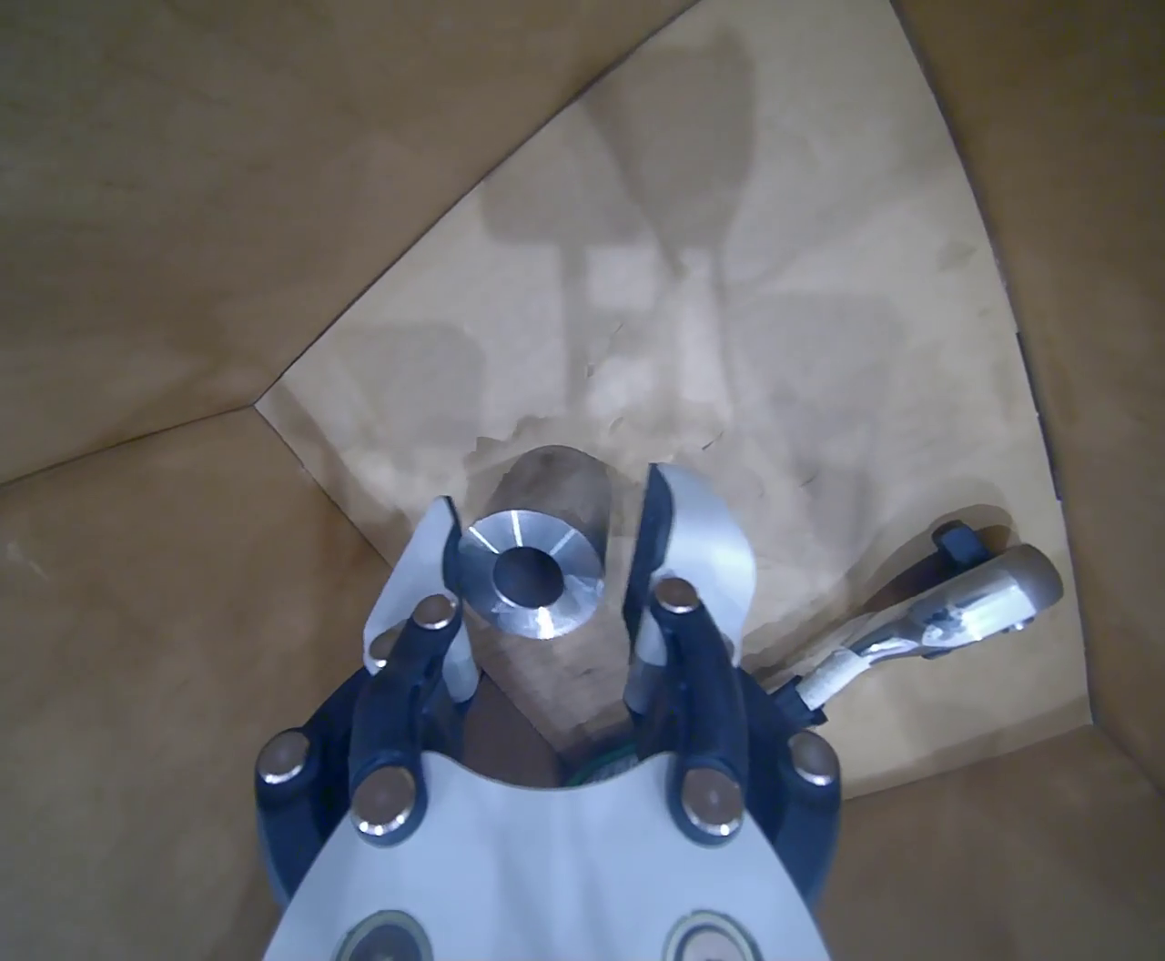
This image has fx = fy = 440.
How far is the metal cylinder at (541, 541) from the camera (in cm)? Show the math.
True size ≈ 3.6 cm
Opposite edges: (464, 534), (606, 547)
Apparent size = √((606 - 464)² + (547 - 534)²) = 143 px
Distance from the camera = focal length × true size / apparent size = 440 × 3.6 / 143 = 11.1 cm
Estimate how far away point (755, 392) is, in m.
0.14
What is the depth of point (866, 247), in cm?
11.7
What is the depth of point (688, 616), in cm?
8.2
